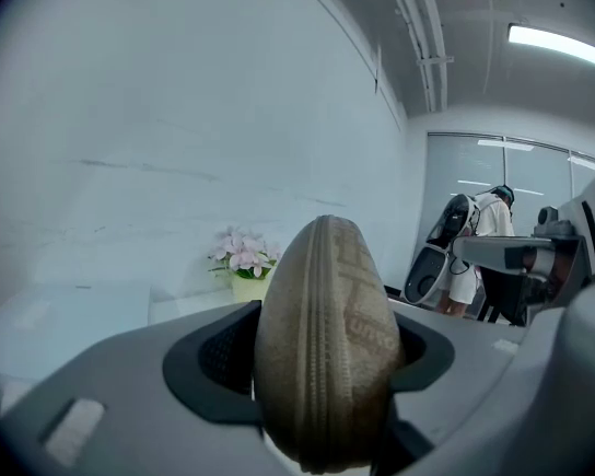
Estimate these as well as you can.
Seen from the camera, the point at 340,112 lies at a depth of 638 mm.
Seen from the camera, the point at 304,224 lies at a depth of 640 mm.
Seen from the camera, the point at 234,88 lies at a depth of 319 mm.
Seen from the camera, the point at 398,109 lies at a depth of 1303 mm.
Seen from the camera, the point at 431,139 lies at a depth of 1507 mm.
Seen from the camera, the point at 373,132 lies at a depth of 925 mm.
